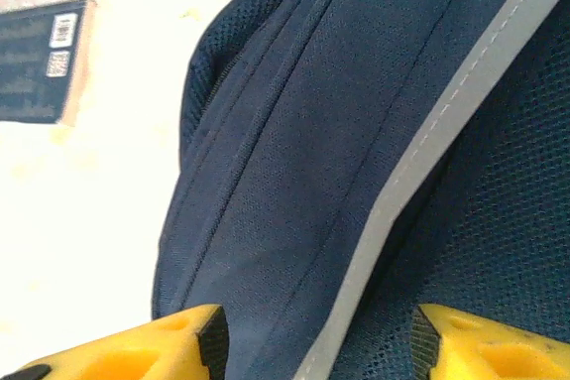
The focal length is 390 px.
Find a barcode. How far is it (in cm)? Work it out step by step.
Location: (61, 30)
Edges: (60, 46), (66, 13)
Apparent size = √((66 - 60)² + (46 - 13)²) = 34 px
Actual size ≈ 3.4 cm
Distance = focal length × actual size / apparent size = 390 × 3.4 / 34 = 39.0 cm
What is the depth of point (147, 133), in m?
0.334
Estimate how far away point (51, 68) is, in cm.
38.0
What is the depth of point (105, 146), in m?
0.352
